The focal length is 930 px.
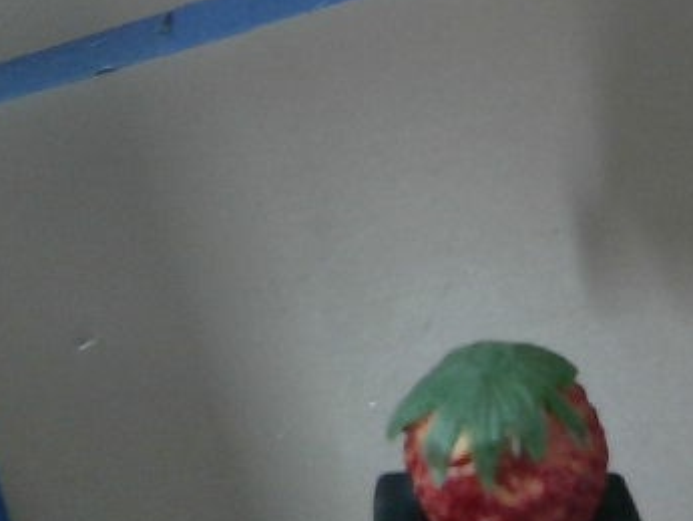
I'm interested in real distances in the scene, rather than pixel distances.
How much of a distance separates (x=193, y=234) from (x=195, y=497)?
7.2cm

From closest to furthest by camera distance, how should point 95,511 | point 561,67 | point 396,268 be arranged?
point 561,67 < point 396,268 < point 95,511

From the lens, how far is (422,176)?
0.692 feet

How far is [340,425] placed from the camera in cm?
23.5

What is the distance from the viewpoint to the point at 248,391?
243mm

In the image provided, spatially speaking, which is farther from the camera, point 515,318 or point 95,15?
point 95,15

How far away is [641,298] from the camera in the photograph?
0.20 metres

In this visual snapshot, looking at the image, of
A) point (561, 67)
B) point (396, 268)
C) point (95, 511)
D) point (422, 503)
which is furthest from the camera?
point (95, 511)

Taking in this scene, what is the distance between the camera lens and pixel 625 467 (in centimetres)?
20.9

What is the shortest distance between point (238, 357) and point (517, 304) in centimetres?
7.5

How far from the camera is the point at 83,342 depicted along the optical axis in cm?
26.0

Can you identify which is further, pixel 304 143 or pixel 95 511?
pixel 95 511

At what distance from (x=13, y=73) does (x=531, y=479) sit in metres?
0.18

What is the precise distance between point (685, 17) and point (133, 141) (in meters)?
0.14

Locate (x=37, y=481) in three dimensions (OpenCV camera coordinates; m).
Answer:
(-0.087, 0.062, 0.278)

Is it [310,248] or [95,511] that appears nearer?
[310,248]

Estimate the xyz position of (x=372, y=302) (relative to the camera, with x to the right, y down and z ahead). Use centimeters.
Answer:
(0.6, 1.0, 22.4)

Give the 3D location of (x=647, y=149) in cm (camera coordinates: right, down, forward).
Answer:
(6.3, -2.3, 19.0)

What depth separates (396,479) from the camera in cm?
15.8

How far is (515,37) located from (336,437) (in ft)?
0.35

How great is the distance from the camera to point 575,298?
0.669 feet

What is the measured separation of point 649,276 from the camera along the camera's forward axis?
0.644 feet

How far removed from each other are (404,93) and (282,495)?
0.359 ft
